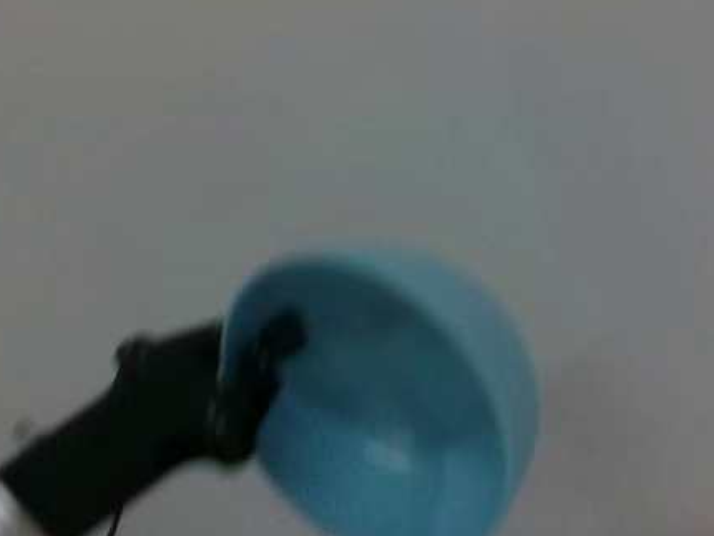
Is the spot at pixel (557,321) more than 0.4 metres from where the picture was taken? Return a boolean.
true
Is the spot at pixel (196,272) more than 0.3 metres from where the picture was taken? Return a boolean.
true
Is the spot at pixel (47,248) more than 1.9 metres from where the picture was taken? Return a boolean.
false
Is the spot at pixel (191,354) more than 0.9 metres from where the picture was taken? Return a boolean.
false
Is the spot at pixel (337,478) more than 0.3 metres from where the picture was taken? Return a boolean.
true
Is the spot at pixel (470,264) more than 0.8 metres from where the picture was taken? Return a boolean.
false
